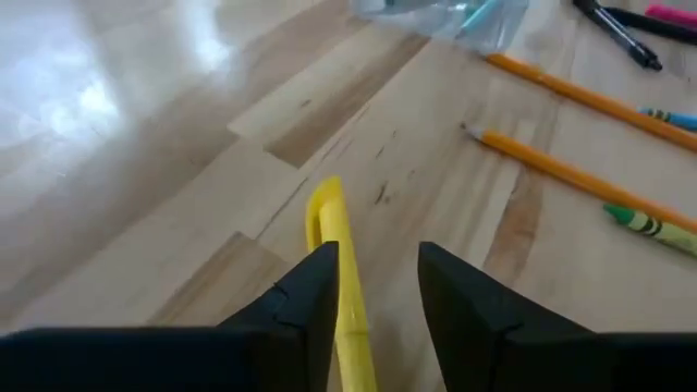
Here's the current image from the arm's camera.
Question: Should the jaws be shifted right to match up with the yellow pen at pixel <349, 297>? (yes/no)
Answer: no

